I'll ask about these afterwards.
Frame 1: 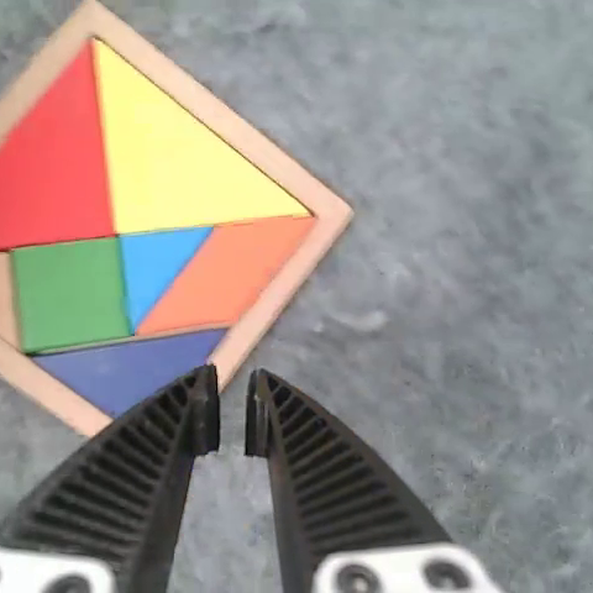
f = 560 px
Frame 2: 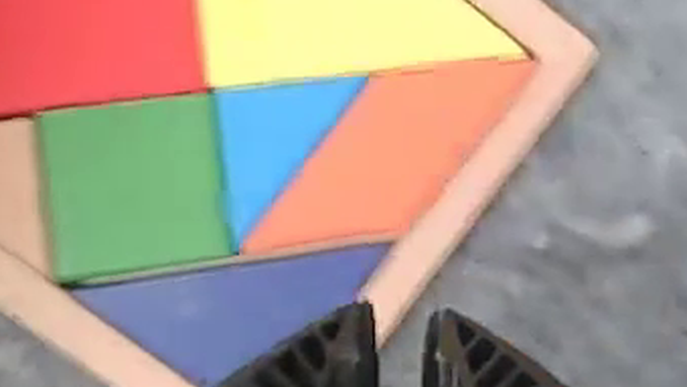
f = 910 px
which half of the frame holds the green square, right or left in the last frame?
left
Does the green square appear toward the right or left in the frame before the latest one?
left
